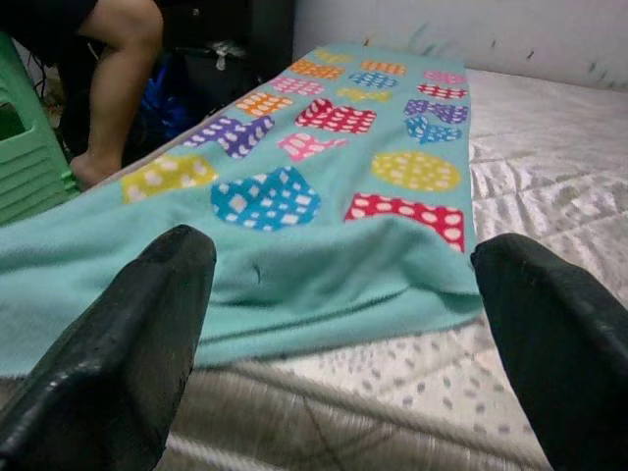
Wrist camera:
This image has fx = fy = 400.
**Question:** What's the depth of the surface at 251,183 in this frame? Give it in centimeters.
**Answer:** The distance between the lens and the surface at 251,183 is 48.2 cm.

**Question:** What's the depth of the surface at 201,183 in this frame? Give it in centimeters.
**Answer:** The distance between the lens and the surface at 201,183 is 50.9 cm.

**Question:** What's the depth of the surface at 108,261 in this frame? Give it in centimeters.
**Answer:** The distance between the lens and the surface at 108,261 is 35.8 cm.

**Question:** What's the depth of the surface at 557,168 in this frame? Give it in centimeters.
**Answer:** The distance between the lens and the surface at 557,168 is 68.3 cm.

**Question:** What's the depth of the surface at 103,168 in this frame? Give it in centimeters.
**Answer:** The distance between the lens and the surface at 103,168 is 103.4 cm.

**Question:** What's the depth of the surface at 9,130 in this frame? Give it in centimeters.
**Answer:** The distance between the lens and the surface at 9,130 is 89.4 cm.

